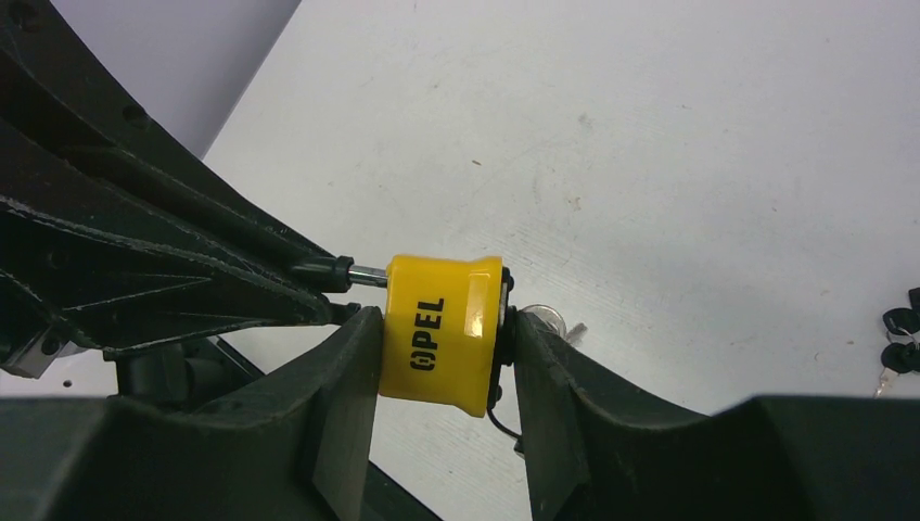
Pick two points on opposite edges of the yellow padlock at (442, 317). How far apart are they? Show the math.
True span ≈ 4.2 cm
Opposite edges: (436, 402), (447, 259)
Span in pixels = √((447 - 436)² + (402 - 259)²) = 143 px
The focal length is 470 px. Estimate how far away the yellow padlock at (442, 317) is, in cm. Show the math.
Distance from the camera = focal length × true span / span in pixels = 470 × 4.2 / 143 = 13.8 cm
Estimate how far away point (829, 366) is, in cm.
40.2
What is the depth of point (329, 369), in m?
0.092
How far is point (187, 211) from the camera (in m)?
0.143
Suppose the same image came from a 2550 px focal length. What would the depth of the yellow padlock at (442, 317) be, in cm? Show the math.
Distance from the camera = focal length × true span / span in pixels = 2550 × 4.2 / 143 = 74.9 cm
